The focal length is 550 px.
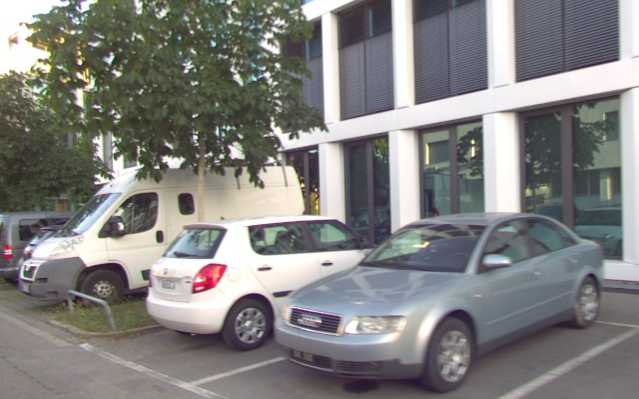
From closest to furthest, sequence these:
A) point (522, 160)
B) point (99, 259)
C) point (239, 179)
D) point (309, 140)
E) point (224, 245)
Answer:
point (224, 245) < point (99, 259) < point (522, 160) < point (239, 179) < point (309, 140)

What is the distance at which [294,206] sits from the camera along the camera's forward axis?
40.3 feet

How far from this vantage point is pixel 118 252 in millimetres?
9893

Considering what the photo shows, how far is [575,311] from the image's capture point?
5859 mm

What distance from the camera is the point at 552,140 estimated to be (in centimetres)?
1510

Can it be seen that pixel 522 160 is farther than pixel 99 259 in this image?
Yes

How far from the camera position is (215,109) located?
8.04m

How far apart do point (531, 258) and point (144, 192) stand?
728cm

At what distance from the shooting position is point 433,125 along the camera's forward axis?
12219 mm

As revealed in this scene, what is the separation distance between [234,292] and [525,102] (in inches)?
276

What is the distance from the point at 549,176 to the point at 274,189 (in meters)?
8.24

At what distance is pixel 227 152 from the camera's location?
29.5 ft

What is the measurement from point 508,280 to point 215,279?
3101 mm

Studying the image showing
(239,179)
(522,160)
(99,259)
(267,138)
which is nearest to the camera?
(267,138)

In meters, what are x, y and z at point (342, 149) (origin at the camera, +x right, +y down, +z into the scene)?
(0.65, -1.31, 14.99)

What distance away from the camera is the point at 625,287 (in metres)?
8.72

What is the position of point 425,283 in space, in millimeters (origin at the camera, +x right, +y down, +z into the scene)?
(910, 698, 4580)

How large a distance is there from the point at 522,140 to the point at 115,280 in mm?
8071

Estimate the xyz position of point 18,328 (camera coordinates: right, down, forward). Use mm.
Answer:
(-4498, 1897, 8607)

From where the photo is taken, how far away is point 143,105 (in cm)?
762

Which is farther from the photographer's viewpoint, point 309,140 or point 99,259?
point 309,140

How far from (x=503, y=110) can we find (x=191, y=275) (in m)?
7.28

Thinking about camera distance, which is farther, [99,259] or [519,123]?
[519,123]
